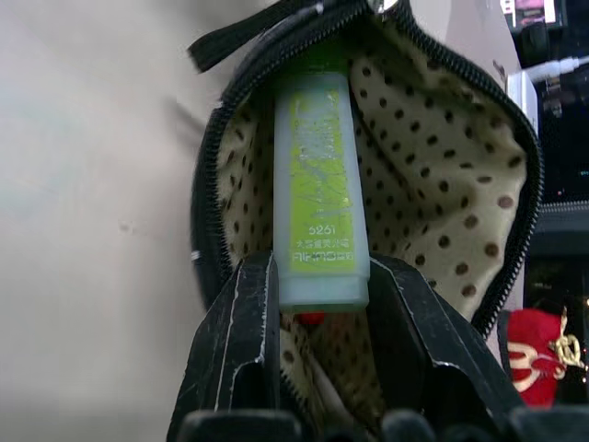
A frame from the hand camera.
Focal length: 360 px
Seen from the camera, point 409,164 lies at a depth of one hundred forty-five millimetres.
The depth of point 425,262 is one hundred seventeen millimetres.
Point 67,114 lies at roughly one hundred thirty-eight millimetres from the camera.
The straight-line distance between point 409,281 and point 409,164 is seventy-nine millimetres.
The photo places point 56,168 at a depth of one hundred thirty-four millimetres.
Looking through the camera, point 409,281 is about seventy-eight millimetres away.
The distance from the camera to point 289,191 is one hundred three millimetres.
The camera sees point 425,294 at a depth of seventy-three millimetres.
